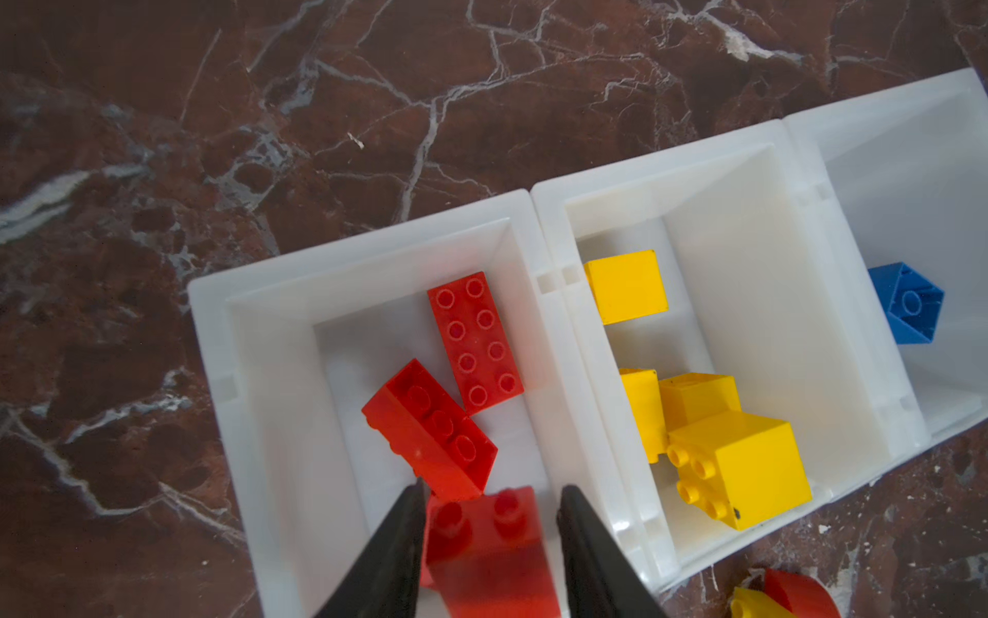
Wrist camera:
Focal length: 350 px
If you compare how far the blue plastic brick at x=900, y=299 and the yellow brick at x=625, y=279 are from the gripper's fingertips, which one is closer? yellow brick
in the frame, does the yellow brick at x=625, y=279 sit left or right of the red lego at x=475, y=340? right
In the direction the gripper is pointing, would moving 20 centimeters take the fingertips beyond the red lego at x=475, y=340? yes
